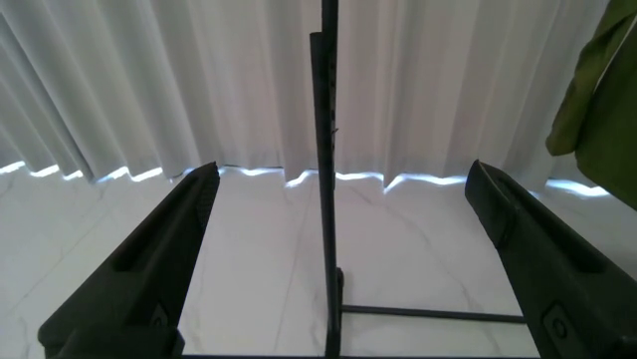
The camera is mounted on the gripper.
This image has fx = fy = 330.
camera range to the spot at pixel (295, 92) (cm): 124.6
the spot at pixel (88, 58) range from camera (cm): 116.7
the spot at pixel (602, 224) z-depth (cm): 115.5
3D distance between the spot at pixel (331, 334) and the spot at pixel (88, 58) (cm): 126.0
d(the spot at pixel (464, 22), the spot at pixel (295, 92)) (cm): 61.9
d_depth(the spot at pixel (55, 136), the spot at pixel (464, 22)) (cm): 34.5
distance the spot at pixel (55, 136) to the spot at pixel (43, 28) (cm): 46.4
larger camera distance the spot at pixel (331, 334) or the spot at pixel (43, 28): spot at pixel (43, 28)
